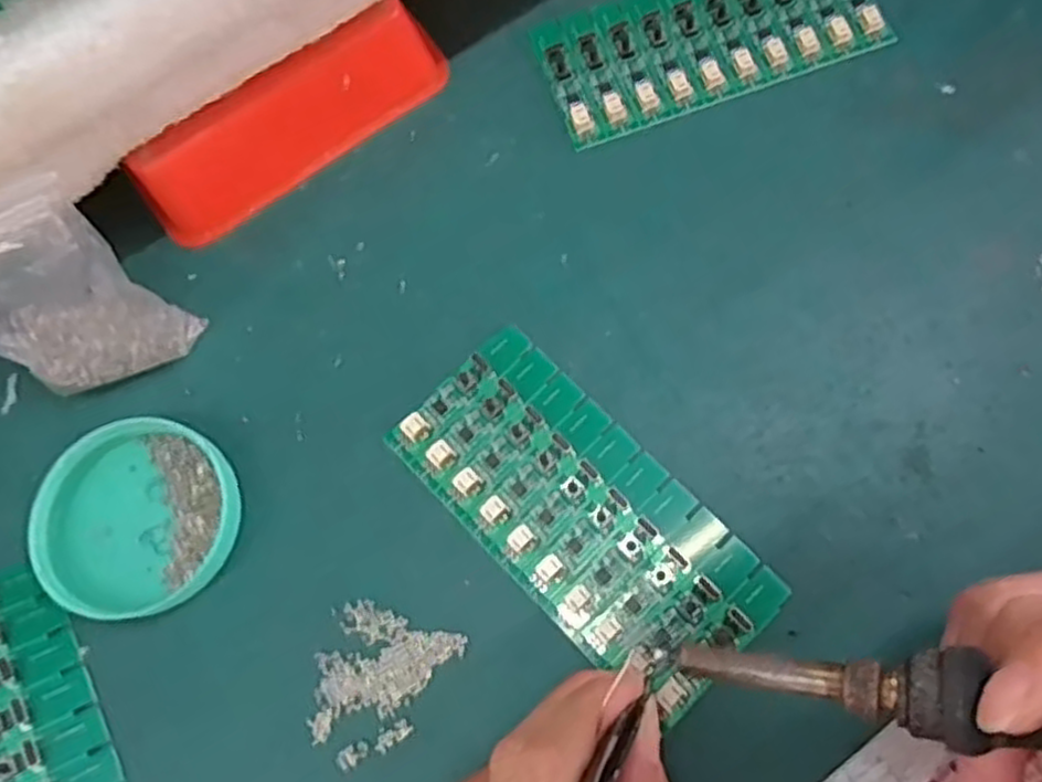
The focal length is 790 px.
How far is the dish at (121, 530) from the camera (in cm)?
27.5
